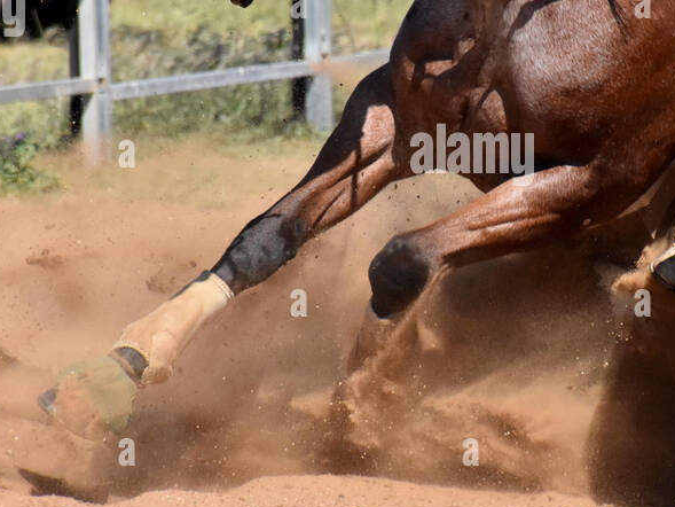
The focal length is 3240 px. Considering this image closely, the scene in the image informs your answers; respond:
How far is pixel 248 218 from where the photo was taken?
13.2 metres

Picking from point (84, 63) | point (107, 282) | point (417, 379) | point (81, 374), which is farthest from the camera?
point (84, 63)

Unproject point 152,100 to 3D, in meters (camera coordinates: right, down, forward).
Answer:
(-0.98, -0.81, 17.22)

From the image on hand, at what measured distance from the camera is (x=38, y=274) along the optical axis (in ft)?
38.9

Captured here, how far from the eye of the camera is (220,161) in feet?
50.9

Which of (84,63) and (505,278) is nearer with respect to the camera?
(505,278)

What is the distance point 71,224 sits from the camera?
504 inches

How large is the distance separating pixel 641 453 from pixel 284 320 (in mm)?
1526

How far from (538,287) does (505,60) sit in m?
1.68

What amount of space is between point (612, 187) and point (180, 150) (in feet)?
23.2

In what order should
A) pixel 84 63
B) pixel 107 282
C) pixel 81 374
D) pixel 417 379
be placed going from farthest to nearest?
pixel 84 63
pixel 107 282
pixel 417 379
pixel 81 374

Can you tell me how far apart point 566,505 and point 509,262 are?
63.0 inches

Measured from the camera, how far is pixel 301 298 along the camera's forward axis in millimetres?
10791

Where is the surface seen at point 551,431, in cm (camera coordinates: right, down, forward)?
(66, 55, 992)

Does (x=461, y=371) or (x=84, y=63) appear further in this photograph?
(x=84, y=63)

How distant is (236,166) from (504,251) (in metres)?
6.80

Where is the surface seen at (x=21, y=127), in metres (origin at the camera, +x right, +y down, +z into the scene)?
(-1.59, -0.63, 16.37)

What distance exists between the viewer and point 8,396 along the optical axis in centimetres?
996

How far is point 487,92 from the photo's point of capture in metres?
8.63

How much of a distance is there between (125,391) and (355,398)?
53.0 inches

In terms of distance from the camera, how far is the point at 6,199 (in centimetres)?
1431

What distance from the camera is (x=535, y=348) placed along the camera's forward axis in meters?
10.2
